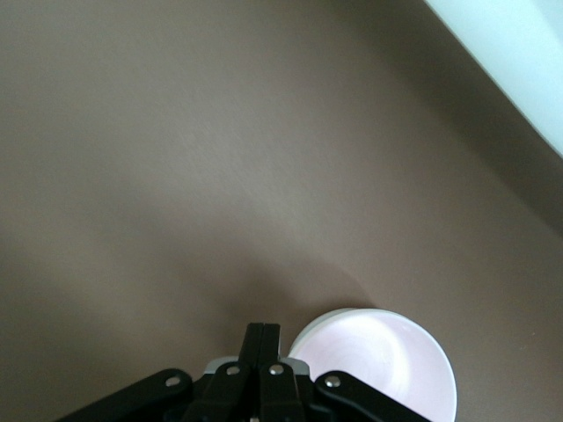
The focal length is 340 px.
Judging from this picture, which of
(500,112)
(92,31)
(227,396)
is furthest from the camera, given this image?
(500,112)

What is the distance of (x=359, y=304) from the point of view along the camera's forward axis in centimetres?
26.3

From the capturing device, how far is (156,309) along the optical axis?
0.248 metres

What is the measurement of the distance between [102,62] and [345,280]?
9.38 inches

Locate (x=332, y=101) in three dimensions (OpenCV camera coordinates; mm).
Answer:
(36, -86, 257)

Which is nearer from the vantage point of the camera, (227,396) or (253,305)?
(227,396)

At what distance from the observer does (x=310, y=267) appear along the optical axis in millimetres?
259

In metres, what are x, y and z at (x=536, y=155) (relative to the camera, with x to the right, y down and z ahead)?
(0.204, -0.048, 0.274)

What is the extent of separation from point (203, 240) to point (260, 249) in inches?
1.67

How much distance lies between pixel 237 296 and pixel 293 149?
0.384ft

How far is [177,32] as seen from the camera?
245 millimetres

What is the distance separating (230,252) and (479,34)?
25.6 centimetres

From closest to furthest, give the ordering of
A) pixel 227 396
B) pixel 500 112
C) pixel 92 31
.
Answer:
pixel 227 396 → pixel 92 31 → pixel 500 112

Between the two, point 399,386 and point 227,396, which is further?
point 399,386

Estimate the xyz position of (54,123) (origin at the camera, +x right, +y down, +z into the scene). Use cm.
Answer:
(-16.3, -6.5, 23.9)

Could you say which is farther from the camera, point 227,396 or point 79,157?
point 79,157

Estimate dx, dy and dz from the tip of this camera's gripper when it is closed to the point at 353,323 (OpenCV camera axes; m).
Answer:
(0.060, 0.016, 0.080)

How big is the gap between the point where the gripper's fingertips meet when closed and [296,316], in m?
0.097

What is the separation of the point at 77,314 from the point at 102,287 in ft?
0.085

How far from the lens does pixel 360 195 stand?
0.261m

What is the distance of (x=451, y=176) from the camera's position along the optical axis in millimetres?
268

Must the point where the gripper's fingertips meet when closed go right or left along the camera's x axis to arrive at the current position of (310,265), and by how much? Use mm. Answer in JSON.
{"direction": "right", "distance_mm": 31}

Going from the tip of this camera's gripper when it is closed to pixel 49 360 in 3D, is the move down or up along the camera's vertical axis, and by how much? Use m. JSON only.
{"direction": "down", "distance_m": 0.042}

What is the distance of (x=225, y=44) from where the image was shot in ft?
0.816

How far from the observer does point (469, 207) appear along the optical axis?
270 millimetres

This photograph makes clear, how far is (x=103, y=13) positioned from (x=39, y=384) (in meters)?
0.268

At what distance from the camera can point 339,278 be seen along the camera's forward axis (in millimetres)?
261
